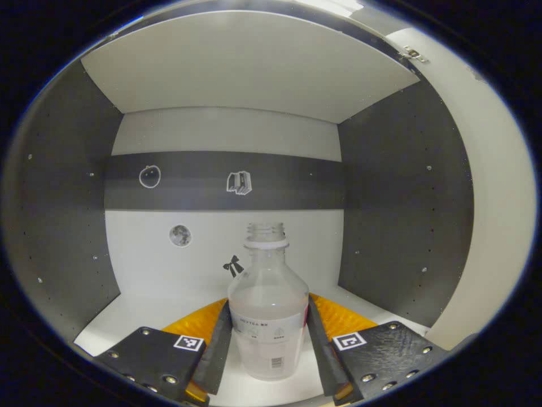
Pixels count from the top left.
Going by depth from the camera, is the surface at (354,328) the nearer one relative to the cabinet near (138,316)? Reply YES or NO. YES
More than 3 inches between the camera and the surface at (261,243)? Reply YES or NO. YES
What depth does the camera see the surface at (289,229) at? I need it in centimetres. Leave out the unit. 33
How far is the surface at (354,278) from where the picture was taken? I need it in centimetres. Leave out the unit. 32
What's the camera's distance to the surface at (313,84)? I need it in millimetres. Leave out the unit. 244
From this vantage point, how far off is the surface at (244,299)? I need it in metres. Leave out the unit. 0.11
